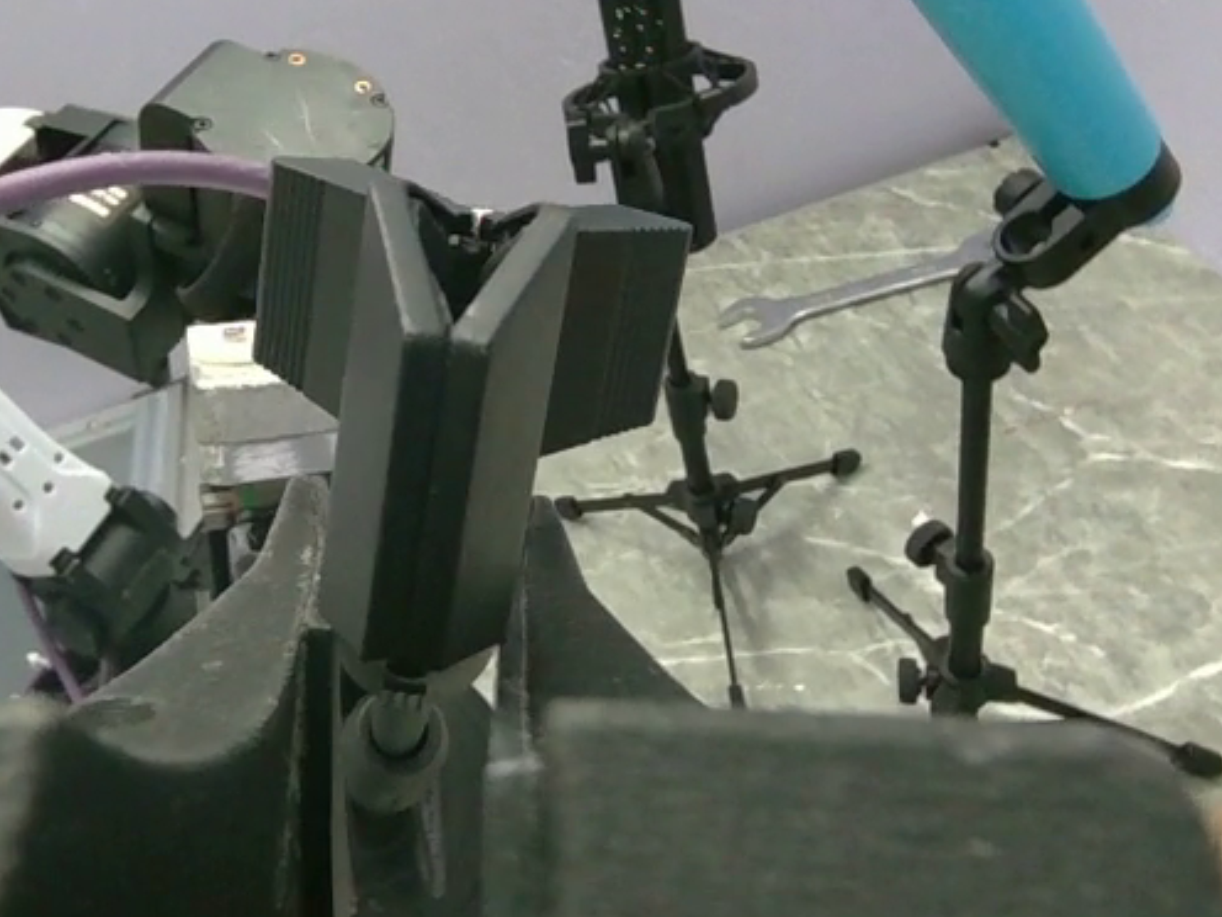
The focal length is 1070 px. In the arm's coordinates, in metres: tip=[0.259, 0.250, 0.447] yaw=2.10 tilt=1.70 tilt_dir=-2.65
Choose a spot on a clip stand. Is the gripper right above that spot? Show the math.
Clip stand: at (1050, 235)
Spot straight below the gripper: below the picture
Offset right in the picture ~ 0.157 m
Offset up in the picture ~ 0.177 m
Picture right, in the arm's axes = (cos(yaw), sin(yaw)) = (cos(2.10), sin(2.10)) = (-0.505, 0.863)
Picture up, in the arm's axes = (-sin(yaw), cos(yaw)) = (-0.863, -0.505)
Move = offset right * picture right + offset up * picture up = 0.157 * (-0.505, 0.863) + 0.177 * (-0.863, -0.505) = (-0.232, 0.046) m
Goal = tip + move = (0.259, 0.250) + (-0.232, 0.046) = (0.027, 0.296) m
Distance to move = sqrt((-0.232)**2 + 0.046**2) = 0.237 m
Lined up (within 0.02 m)? 0.237 >= 0.02, so no
